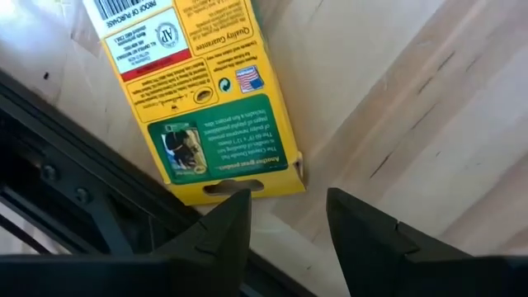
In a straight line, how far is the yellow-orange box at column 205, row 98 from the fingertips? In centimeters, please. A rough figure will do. 5
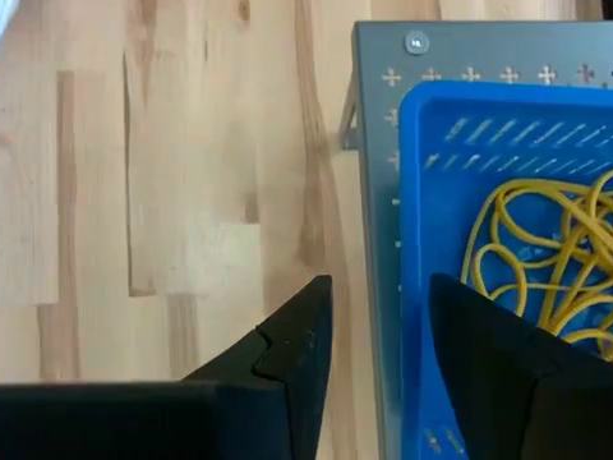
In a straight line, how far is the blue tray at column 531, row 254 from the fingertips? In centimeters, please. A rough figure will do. 7
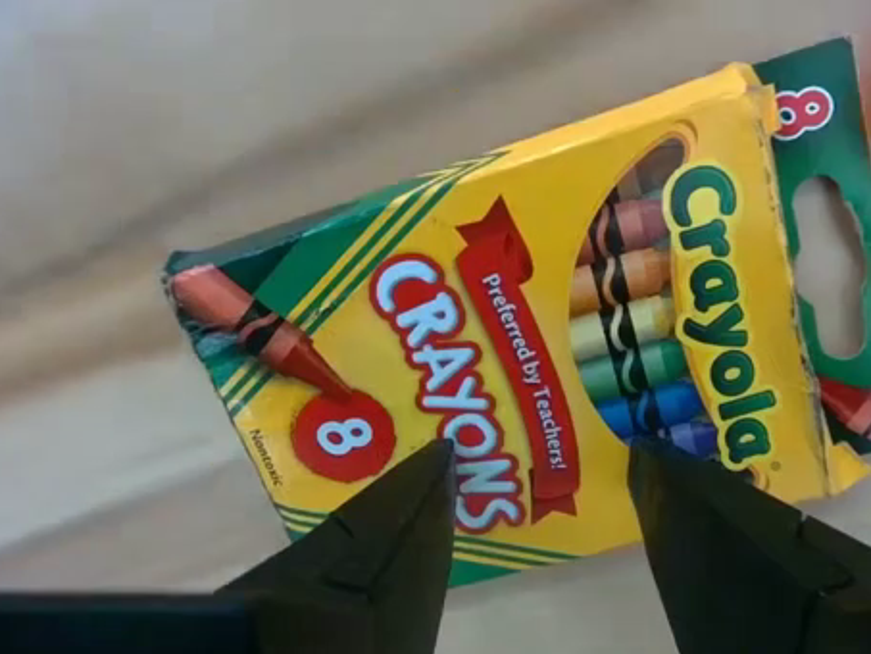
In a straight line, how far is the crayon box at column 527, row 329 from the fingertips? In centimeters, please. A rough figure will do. 3
